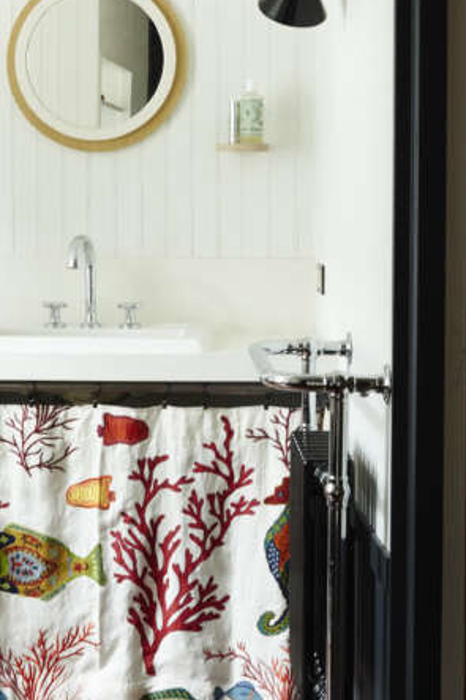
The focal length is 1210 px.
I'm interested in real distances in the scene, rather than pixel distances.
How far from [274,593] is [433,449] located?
3.44 ft

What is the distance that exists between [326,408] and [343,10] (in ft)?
3.46

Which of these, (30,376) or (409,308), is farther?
(30,376)

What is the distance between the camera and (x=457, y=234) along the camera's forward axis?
8.02 feet

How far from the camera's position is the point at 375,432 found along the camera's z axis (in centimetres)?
276

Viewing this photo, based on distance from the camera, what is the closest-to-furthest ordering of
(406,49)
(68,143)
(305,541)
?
(406,49), (305,541), (68,143)

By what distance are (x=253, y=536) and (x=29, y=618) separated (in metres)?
0.65

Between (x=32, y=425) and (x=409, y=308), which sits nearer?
(x=409, y=308)

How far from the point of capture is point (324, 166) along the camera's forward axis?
375 cm

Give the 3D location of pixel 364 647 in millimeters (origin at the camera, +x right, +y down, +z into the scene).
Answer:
(296, 679, 2972)

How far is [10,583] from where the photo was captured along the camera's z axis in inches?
131

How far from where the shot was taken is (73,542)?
333 centimetres

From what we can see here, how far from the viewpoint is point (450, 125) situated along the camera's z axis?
7.92 feet

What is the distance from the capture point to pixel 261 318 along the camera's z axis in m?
4.00

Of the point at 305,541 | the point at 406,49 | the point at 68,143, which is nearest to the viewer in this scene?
the point at 406,49

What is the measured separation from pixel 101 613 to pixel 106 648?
101mm

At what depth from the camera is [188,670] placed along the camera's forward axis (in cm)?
340

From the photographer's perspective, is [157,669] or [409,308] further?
[157,669]

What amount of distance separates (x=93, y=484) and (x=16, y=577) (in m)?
0.33

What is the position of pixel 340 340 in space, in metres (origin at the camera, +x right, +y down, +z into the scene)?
(0.28, -0.03, 3.29)

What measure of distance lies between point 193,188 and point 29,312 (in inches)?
26.7

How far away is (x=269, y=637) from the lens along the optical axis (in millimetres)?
3381

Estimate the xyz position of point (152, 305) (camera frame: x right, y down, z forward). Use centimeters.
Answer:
(-26, -15, 398)
